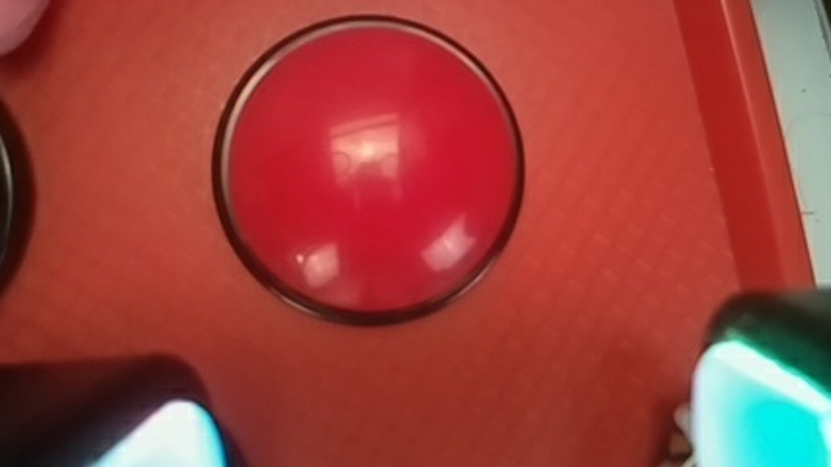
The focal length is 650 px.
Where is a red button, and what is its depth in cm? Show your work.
Pixel: (403, 163)
Edge pixels: (216, 170), (521, 170)
Size in the image = 521 - 216 = 305 px
Real size ≈ 7.6 cm
Depth = focal length × real size / size in the image = 650 × 7.6 / 305 = 16.2 cm
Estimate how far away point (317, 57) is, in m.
0.15
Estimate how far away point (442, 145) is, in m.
0.16
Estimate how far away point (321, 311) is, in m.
0.16
